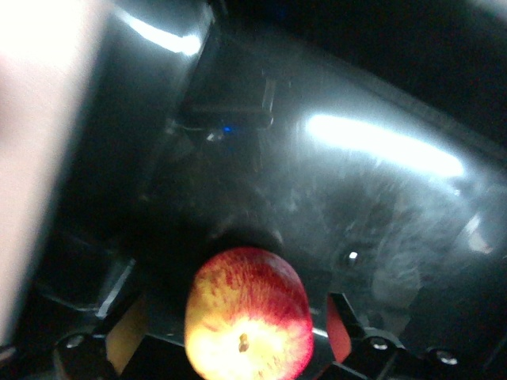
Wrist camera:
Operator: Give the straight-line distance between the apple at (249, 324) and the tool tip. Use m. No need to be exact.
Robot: The gap is 0.02 m.
